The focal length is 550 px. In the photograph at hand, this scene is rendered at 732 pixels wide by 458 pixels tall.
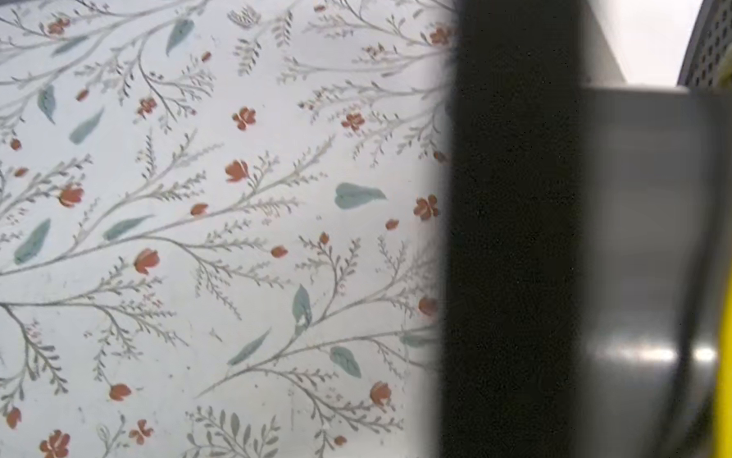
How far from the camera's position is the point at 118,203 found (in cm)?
38.7

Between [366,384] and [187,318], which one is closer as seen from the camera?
[366,384]

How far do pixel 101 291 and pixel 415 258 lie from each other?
0.19 metres

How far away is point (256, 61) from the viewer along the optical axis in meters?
0.42

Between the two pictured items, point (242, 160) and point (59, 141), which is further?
point (59, 141)

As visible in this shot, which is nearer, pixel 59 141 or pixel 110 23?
pixel 59 141

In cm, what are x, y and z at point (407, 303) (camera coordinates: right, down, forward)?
(2.6, 4.1, 31.7)

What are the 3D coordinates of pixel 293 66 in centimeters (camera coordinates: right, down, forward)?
(-4.7, -10.5, 41.5)

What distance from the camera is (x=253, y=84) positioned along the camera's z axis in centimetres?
41.3

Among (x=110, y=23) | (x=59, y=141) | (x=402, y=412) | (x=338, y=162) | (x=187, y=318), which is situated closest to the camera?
(x=402, y=412)

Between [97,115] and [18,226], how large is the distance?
8.5cm

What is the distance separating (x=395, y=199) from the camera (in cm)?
35.0

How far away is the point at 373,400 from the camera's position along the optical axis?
295mm

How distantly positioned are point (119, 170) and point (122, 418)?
155 millimetres

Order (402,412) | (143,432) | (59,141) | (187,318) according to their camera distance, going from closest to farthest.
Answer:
(402,412) → (143,432) → (187,318) → (59,141)

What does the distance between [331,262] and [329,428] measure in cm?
9.2

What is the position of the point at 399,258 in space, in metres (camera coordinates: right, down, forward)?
(0.022, 0.017, 0.331)

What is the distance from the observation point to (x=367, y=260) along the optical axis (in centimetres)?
33.4

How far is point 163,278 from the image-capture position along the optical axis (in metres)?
0.35

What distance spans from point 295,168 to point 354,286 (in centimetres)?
9.0

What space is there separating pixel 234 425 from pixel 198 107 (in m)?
0.21

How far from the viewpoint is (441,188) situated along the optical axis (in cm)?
34.7

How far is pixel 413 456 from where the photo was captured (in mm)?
277
